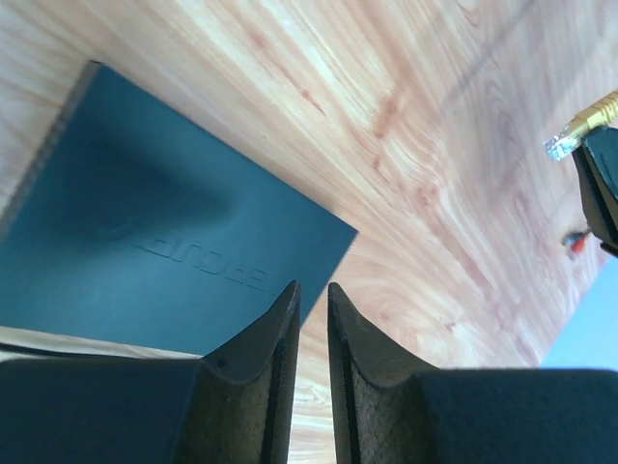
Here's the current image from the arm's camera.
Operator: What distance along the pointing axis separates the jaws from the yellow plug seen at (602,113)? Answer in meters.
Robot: About 0.081 meters
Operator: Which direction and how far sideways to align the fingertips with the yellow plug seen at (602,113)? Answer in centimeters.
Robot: 13.9 centimeters to the right
